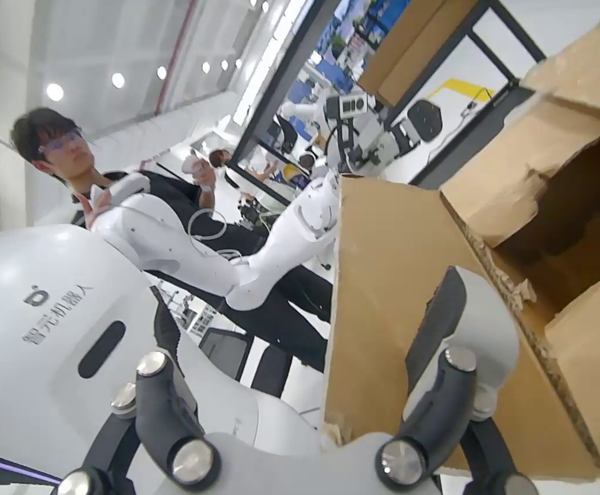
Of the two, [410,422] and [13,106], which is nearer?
[410,422]

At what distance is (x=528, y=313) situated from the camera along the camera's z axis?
17.2 cm

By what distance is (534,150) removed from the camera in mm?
214

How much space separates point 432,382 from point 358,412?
0.053m

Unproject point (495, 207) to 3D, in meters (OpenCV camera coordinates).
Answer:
(0.166, -0.032, 0.230)

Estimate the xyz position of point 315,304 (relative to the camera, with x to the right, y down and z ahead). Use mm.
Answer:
(58, 227, 1065)

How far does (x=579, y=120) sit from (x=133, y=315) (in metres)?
0.471

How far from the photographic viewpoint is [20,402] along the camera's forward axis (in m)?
0.238

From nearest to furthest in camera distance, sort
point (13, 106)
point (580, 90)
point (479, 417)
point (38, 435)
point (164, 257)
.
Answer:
point (479, 417) < point (580, 90) < point (38, 435) < point (164, 257) < point (13, 106)

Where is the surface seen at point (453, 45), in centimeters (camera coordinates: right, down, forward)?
(38.9, -51.4, 68.9)

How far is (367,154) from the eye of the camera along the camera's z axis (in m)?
0.420

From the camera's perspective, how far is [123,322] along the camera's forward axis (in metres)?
0.332

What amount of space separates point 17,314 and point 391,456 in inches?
13.98

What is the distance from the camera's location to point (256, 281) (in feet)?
2.183

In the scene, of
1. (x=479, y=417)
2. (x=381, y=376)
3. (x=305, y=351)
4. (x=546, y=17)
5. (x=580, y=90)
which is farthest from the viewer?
(x=546, y=17)

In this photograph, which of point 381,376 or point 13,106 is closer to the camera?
point 381,376

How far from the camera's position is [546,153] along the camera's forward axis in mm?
201

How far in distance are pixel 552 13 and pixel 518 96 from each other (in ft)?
4.495

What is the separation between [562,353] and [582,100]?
0.571 ft

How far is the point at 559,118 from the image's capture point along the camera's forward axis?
8.07 inches

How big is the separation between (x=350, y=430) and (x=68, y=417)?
301 millimetres

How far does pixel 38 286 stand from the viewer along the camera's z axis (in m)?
0.287
